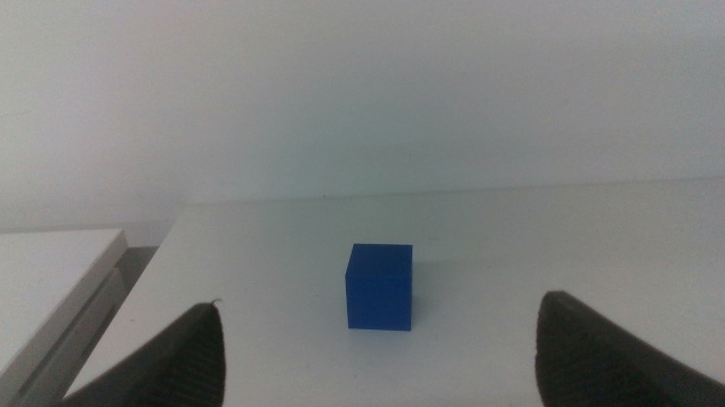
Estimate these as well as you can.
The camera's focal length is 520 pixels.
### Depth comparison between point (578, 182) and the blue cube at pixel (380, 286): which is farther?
point (578, 182)

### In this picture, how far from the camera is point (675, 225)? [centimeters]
54.4 cm

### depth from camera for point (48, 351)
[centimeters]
43.5 cm

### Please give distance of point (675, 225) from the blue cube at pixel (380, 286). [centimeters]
34.9 cm

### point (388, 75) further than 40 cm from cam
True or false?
true

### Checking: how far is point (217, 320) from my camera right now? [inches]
4.5 in

